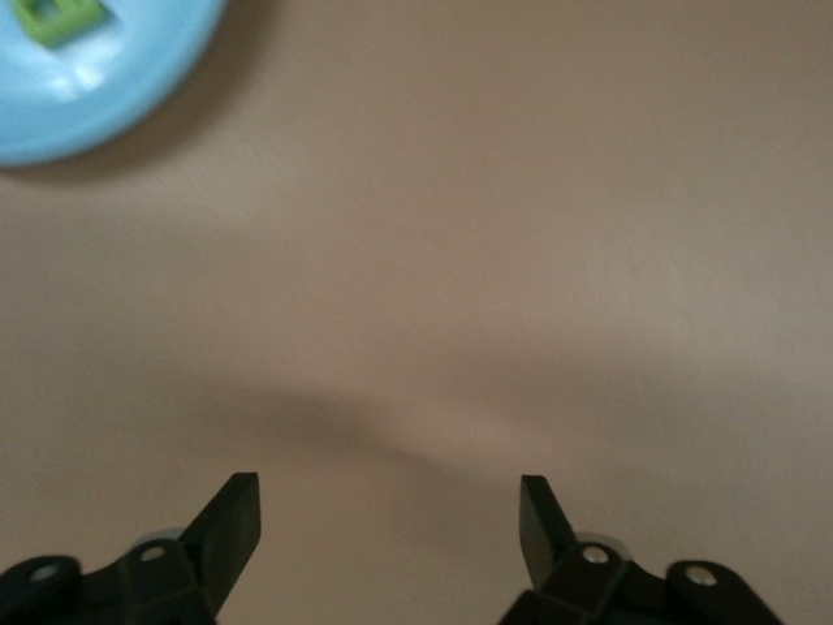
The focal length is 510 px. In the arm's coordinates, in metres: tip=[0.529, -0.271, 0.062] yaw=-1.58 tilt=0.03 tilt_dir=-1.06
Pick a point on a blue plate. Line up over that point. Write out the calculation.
Blue plate: pixel (70, 97)
Where the gripper would land: (394, 442)
Error right in the picture ≈ -0.129 m
Error up in the picture ≈ 0.153 m
Picture right, in the arm's axes = (cos(yaw), sin(yaw)) = (cos(-1.58), sin(-1.58)) = (-0.009, -1.000)
Picture up, in the arm's axes = (-sin(yaw), cos(yaw)) = (1.000, -0.009)
Move = error right · picture right + error up · picture up = -0.129 · (-0.009, -1.000) + 0.153 · (1.000, -0.009) = (0.154, 0.128) m
Target = tip + move = (0.529, -0.271) + (0.154, 0.128) = (0.683, -0.143) m
Length of the move = √(0.154² + 0.128²) = 0.200 m
Already lined up (within 0.02 m)? 0.200 ≥ 0.02, so no
